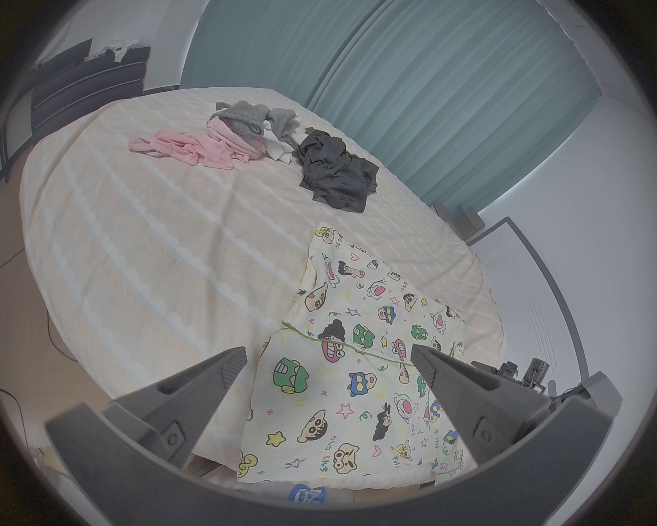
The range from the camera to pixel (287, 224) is 34.6 centimetres.
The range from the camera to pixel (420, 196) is 145.3 centimetres.
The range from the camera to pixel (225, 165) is 33.0 centimetres.
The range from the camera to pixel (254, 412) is 15.7 centimetres.
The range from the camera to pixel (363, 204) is 53.5 centimetres.
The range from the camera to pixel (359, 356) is 27.0 centimetres.
